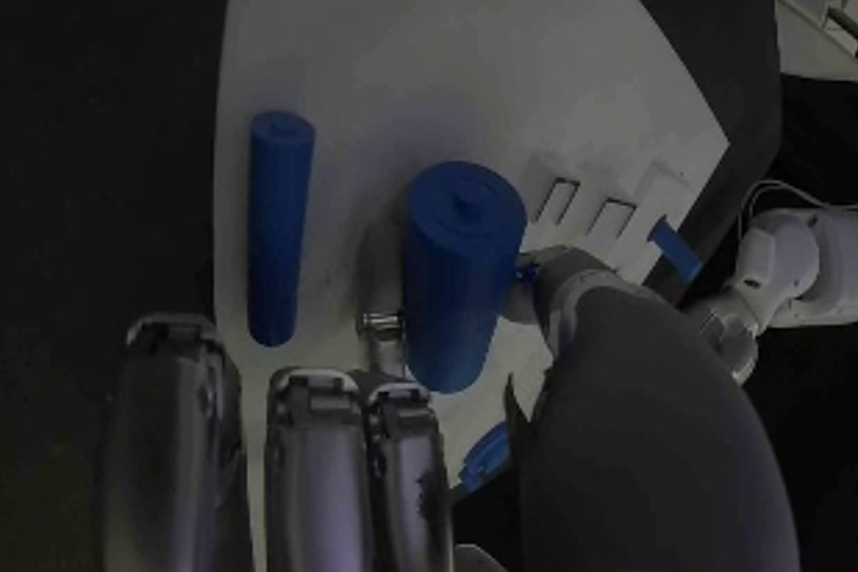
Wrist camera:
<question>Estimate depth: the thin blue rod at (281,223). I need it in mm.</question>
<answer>82 mm</answer>
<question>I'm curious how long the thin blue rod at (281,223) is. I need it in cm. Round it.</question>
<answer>5 cm</answer>
